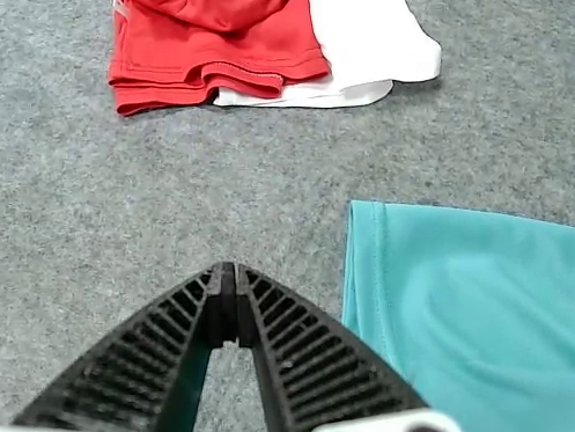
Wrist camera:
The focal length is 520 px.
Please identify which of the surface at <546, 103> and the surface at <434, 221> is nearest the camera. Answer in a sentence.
From the camera's viewpoint, the closer of the surface at <546, 103> and the surface at <434, 221> is the surface at <434, 221>.
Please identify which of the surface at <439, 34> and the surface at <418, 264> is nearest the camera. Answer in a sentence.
From the camera's viewpoint, the closer of the surface at <439, 34> and the surface at <418, 264> is the surface at <418, 264>.
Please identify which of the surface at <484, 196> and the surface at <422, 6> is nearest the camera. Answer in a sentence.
From the camera's viewpoint, the closer of the surface at <484, 196> and the surface at <422, 6> is the surface at <484, 196>.
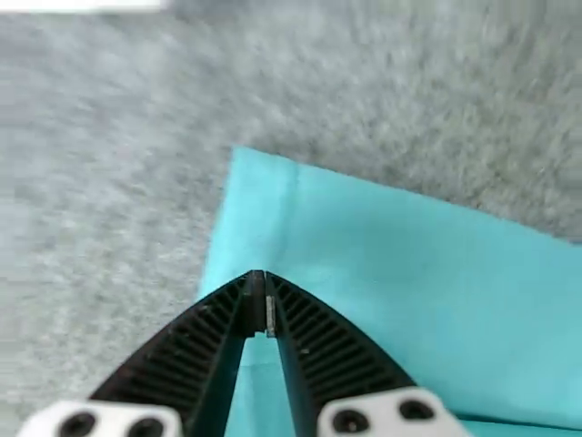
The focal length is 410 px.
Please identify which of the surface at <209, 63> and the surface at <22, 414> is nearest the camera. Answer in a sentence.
From the camera's viewpoint, the closer of the surface at <209, 63> and the surface at <22, 414> is the surface at <209, 63>.
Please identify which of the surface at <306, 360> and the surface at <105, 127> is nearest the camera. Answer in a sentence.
From the camera's viewpoint, the closer of the surface at <306, 360> and the surface at <105, 127> is the surface at <306, 360>.
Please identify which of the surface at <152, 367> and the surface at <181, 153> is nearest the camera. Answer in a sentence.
From the camera's viewpoint, the closer of the surface at <152, 367> and the surface at <181, 153> is the surface at <152, 367>.
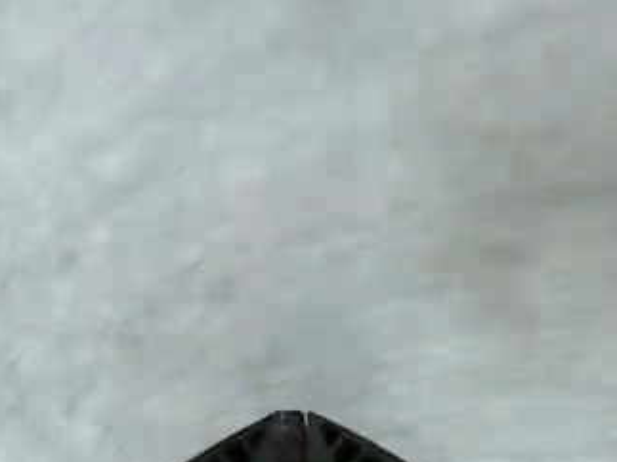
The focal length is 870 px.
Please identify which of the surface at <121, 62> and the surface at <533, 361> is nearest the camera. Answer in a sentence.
From the camera's viewpoint, the closer of the surface at <121, 62> and the surface at <533, 361> is the surface at <121, 62>.
